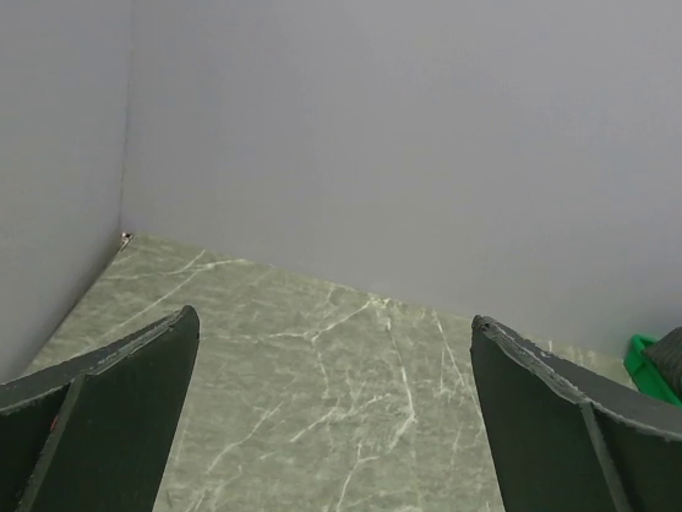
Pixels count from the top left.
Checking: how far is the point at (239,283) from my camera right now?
~78 centimeters
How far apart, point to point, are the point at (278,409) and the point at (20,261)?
~33 centimeters
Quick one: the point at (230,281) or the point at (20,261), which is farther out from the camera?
The point at (230,281)
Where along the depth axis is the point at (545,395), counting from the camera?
~9 centimeters
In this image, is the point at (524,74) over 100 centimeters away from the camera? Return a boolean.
False
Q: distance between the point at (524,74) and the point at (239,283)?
~52 centimeters
